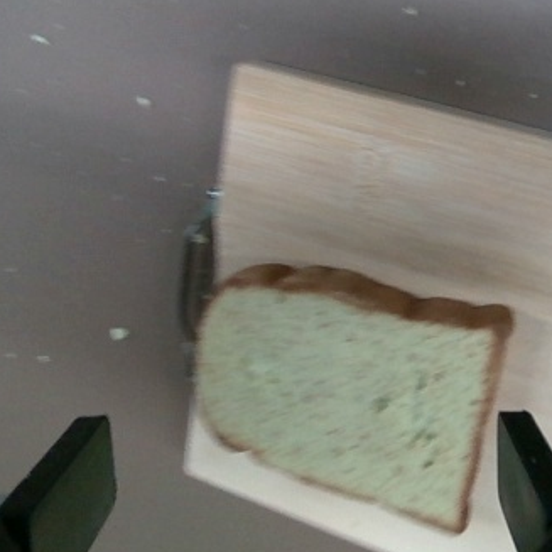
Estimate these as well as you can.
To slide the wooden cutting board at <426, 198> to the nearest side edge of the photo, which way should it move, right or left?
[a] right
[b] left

[a]

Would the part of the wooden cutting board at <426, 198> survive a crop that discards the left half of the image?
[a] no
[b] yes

[b]

